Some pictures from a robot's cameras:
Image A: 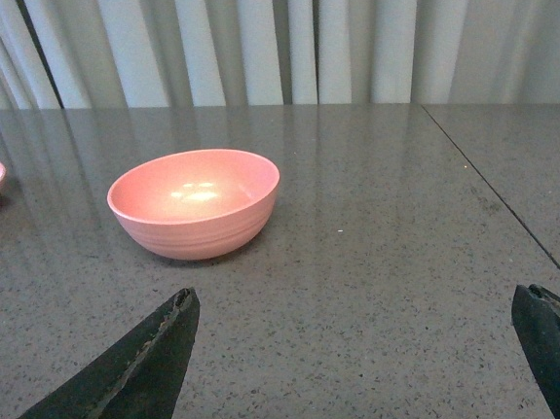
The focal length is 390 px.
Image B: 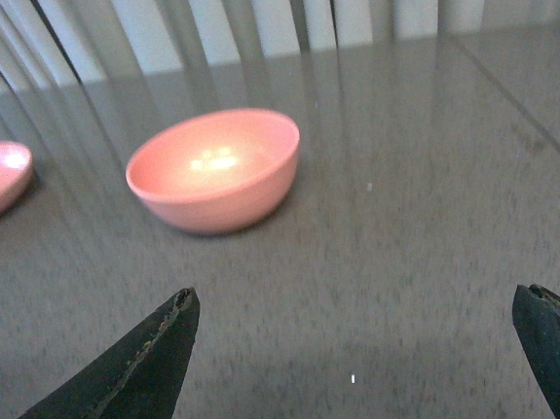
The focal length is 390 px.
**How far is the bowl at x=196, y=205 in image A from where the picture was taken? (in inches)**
14.9 inches

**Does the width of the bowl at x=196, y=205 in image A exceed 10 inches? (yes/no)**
No

